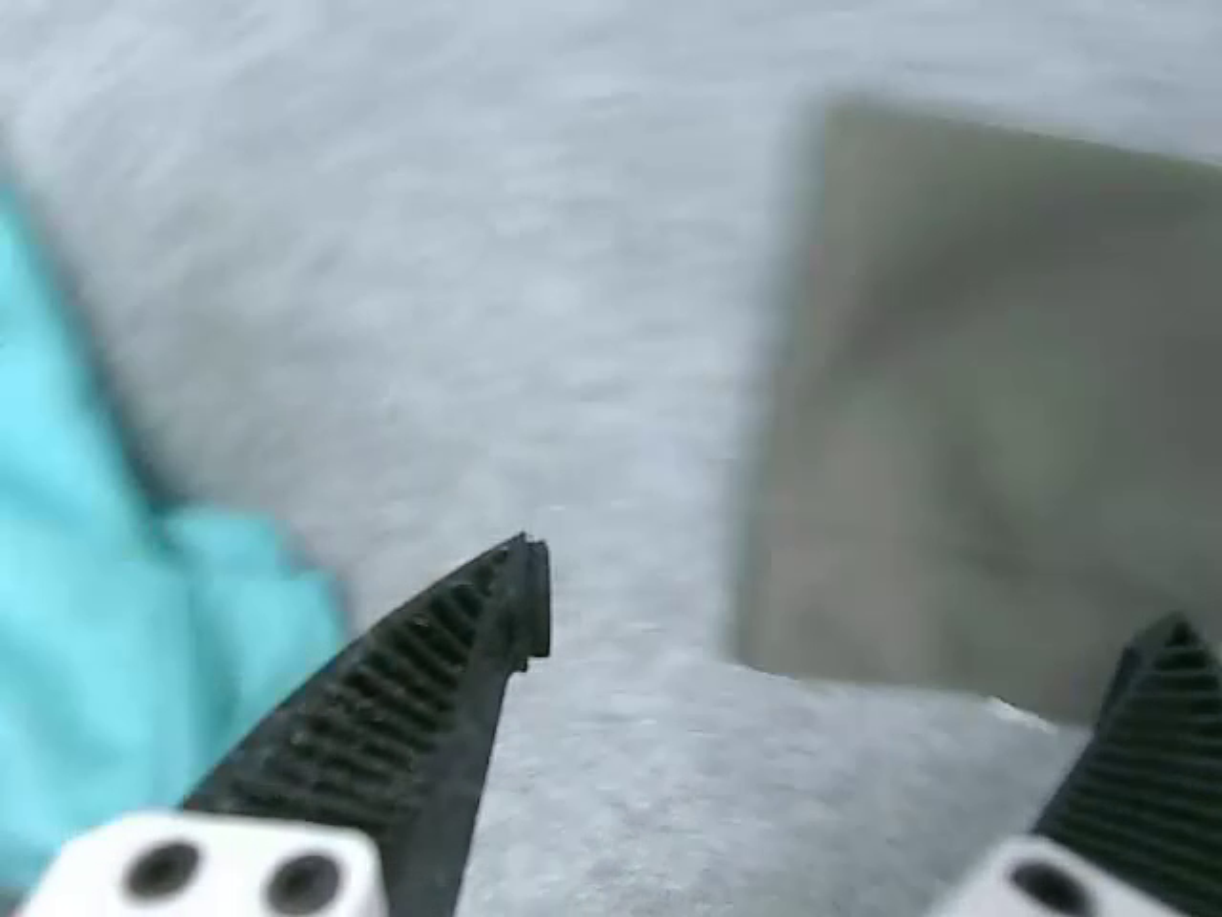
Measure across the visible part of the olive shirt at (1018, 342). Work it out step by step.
Physical span ≈ 15.8 cm
Edges: (960, 689), (1053, 136)
Apparent span = sqrt((1053 - 960)^2 + (689 - 136)^2) = 561 px
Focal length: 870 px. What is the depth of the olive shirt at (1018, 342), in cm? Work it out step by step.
Depth = focal length * physical span / apparent span = 870 * 15.8 / 561 = 24.5 cm
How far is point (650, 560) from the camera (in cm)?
25.7
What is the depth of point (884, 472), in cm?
24.9
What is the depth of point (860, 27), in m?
0.224
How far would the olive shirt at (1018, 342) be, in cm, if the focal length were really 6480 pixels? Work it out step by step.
Depth = focal length * physical span / apparent span = 6480 * 15.8 / 561 = 182.5 cm
